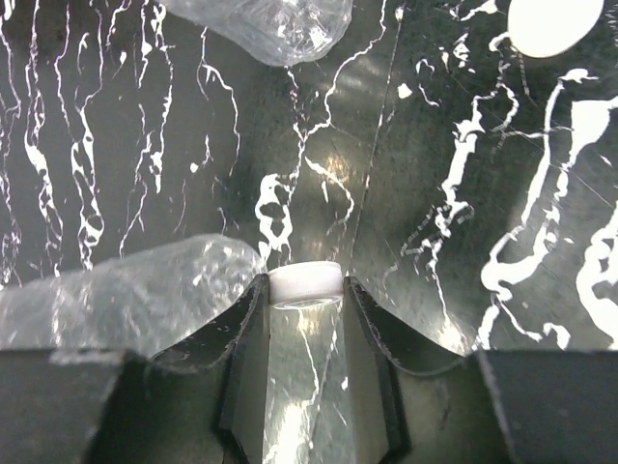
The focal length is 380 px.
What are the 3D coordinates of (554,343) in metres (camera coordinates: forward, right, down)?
(0.179, 0.116, 0.051)

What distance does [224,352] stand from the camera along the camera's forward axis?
0.254 ft

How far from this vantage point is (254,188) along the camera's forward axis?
22.8 centimetres

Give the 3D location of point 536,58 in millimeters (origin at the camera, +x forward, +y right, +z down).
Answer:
(163, 97, -77)

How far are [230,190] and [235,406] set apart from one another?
18.6 centimetres

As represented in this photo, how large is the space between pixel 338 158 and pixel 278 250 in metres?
0.066

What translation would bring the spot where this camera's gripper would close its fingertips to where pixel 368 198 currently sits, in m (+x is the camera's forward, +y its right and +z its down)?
(0.053, 0.031, -0.039)

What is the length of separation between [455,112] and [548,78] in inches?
1.56

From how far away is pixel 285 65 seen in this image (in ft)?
0.680

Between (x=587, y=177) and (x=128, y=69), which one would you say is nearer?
(x=587, y=177)

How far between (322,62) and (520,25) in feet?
0.305

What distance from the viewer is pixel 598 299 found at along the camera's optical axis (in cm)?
16.9

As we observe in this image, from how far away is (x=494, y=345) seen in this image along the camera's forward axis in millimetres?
190

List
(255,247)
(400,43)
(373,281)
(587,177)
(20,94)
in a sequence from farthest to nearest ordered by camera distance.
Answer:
(20,94), (255,247), (373,281), (400,43), (587,177)

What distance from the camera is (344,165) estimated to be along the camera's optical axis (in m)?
0.204

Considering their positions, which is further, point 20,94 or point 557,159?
point 20,94

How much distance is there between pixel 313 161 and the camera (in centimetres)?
21.0

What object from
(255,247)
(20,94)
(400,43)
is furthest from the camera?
(20,94)

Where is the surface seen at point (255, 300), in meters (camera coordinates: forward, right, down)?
(0.117, -0.018, 0.020)

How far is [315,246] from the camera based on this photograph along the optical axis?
0.219 m

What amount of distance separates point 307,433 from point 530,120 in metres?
0.220

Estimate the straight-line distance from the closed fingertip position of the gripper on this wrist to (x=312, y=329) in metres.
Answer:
0.088

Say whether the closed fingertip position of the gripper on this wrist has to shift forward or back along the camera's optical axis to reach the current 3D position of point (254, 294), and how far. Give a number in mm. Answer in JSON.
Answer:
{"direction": "back", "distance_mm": 27}

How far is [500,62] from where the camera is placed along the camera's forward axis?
0.551 feet

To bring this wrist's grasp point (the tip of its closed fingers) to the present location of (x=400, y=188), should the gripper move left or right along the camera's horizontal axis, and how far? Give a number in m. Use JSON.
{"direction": "right", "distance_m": 0.047}

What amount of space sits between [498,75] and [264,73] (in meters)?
0.121

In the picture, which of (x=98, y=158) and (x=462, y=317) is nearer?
(x=462, y=317)
